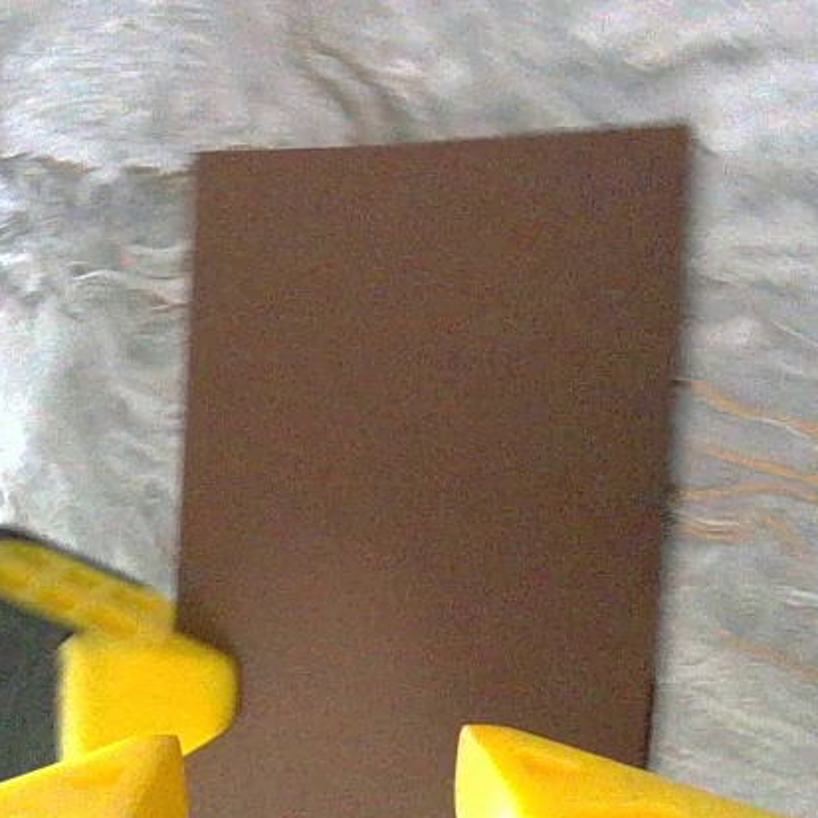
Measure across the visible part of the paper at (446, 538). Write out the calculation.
Real span ≈ 9.6 cm
Endpoints: (180, 528), (665, 548)
Apparent span = sqrt((665 - 180)^2 + (548 - 528)^2) = 485 px
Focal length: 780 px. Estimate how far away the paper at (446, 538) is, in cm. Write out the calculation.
Distance from the camera = focal length * real span / apparent span = 780 * 9.6 / 485 = 15.4 cm
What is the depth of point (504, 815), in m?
0.074
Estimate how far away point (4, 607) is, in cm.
14.3
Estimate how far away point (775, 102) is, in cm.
12.7
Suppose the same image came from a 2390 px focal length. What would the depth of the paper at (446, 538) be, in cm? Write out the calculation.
Distance from the camera = focal length * real span / apparent span = 2390 * 9.6 / 485 = 47.3 cm
